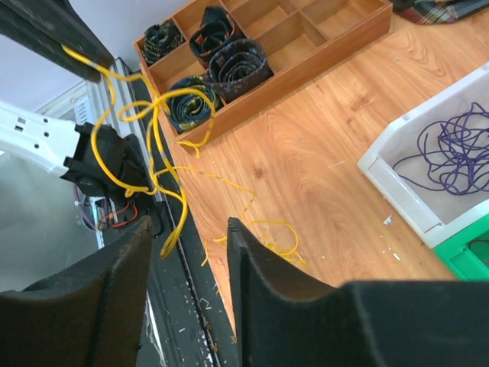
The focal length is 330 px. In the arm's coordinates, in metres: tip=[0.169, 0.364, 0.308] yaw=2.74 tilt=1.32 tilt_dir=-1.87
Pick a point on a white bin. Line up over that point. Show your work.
White bin: at (412, 200)
Going straight down, the gripper lands at: (289, 293)
Offset right in the image ~ 0.144 m
Offset up in the image ~ 0.083 m
Image right, in the arm's axes = (cos(yaw), sin(yaw)) = (cos(2.74), sin(2.74)) = (-0.920, 0.391)
Image up, in the arm's axes = (-sin(yaw), cos(yaw)) = (-0.391, -0.920)
Move = offset right * image right + offset up * image up = 0.144 * (-0.920, 0.391) + 0.083 * (-0.391, -0.920) = (-0.165, -0.020) m
Goal = tip + move = (0.169, 0.364) + (-0.165, -0.020) = (0.004, 0.344) m
Distance to move = sqrt((-0.165)**2 + (-0.020)**2) = 0.166 m
Lined up before moving (within 0.02 m)? 0.166 >= 0.02, so no
